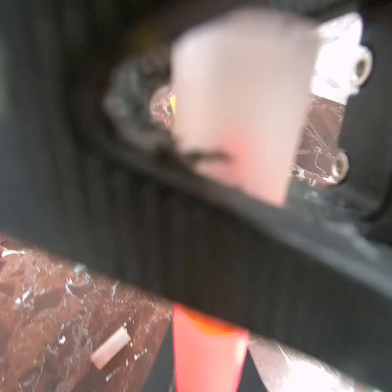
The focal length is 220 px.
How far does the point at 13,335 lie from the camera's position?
0.242 m

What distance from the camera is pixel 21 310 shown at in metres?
0.255

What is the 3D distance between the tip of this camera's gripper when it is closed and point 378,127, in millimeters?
88

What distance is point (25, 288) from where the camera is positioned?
0.881 feet

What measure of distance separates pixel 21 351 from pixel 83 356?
2.51 inches

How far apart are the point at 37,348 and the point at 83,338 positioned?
46 millimetres

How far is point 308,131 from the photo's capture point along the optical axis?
1.394 ft

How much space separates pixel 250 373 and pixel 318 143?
42.6 centimetres

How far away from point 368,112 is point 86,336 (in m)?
0.293

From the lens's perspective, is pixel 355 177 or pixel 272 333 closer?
pixel 272 333

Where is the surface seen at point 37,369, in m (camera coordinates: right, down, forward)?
(-0.157, 0.161, 0.225)

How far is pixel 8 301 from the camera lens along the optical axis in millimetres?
261

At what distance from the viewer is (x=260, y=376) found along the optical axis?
0.065m

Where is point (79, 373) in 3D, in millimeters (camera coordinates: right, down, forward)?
(-114, 164, 223)

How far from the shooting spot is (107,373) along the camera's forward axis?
0.221 m

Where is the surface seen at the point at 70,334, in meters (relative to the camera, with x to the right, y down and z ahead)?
(-0.133, 0.138, 0.241)

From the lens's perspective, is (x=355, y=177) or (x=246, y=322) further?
(x=355, y=177)

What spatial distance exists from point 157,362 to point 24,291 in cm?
28.6

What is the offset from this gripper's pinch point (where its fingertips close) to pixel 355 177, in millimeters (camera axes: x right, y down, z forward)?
(33, -54, -46)

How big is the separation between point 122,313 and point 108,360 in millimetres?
41

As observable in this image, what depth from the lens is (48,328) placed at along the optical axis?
0.804 feet

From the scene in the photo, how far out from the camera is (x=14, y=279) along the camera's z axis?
275mm
